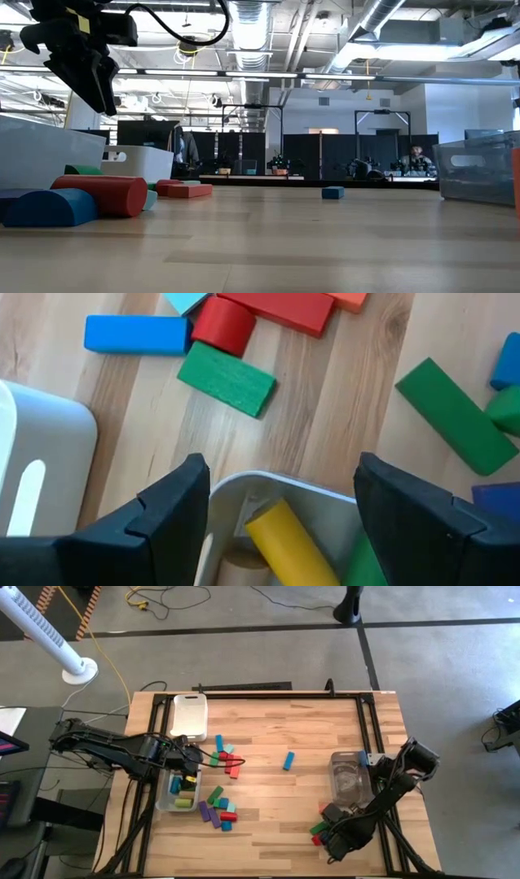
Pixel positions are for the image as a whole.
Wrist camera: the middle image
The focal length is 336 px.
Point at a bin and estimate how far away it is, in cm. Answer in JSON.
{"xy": [65, 446], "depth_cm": 20.6}
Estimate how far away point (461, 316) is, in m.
0.21
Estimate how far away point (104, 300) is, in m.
0.25
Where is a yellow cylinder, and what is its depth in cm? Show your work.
Position in the image: (290, 547)
Edges: (272, 571), (314, 542)
Apparent span = √((314 − 272)² + (571 − 542)²) = 51 px
True span ≈ 2.9 cm
Depth = focal length × true span ÷ apparent span = 336 × 2.9 ÷ 51 = 19.1 cm
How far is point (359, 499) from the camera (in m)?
0.10
